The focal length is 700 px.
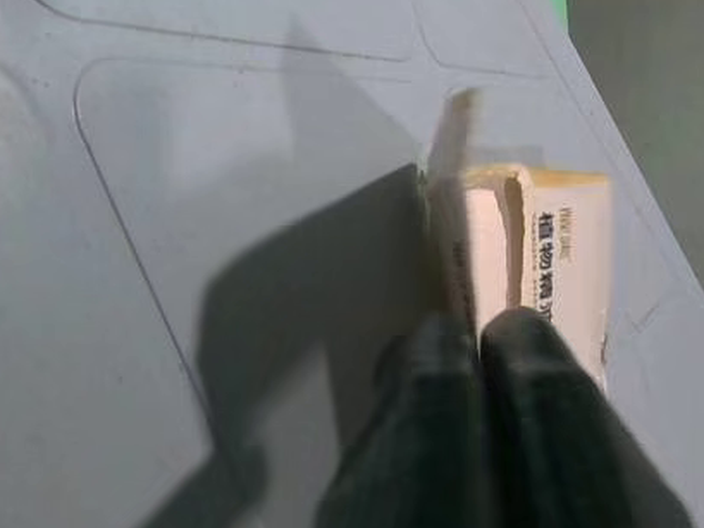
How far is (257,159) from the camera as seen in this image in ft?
0.404

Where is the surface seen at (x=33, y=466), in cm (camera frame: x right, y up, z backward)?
(-3.7, -2.4, -8.3)

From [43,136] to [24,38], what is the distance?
13mm

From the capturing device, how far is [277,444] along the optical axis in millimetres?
113

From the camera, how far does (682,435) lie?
35.1 cm

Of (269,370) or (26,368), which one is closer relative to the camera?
(26,368)

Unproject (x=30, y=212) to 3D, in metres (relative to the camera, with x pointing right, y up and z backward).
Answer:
(-0.039, 0.006, -0.089)

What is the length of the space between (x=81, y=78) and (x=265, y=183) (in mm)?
35

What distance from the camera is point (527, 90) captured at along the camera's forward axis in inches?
9.28

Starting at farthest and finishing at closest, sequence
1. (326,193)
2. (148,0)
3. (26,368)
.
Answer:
(326,193) > (148,0) > (26,368)

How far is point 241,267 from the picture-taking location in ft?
0.376

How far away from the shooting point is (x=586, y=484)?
0.062m

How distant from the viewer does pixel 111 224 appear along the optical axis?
0.319ft

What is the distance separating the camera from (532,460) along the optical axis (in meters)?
0.066

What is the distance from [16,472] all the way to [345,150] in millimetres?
86

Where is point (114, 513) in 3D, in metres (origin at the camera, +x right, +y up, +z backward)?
(-0.030, -0.031, -0.089)

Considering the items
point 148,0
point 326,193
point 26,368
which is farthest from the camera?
point 326,193

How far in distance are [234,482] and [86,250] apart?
40 mm

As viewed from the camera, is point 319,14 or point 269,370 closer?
point 269,370

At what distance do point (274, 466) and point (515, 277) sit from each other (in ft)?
0.220

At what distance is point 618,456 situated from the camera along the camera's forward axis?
0.215 feet

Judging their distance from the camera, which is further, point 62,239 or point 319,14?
point 319,14
